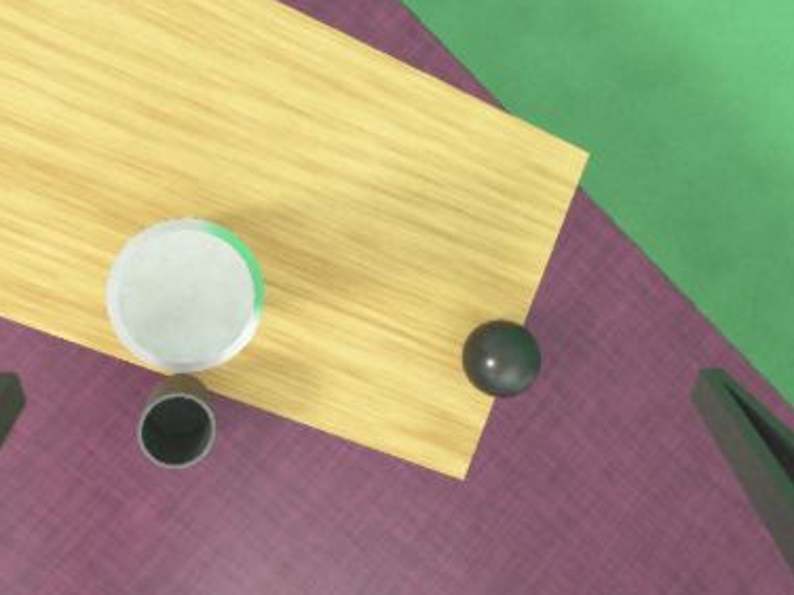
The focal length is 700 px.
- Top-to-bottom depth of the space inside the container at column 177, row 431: 46 mm
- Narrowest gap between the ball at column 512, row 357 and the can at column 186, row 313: 124 mm
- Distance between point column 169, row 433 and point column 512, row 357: 180 mm
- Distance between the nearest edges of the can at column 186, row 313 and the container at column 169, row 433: 25 mm
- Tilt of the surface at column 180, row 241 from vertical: 88°
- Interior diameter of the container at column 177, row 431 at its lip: 31 mm
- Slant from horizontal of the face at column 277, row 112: 0°
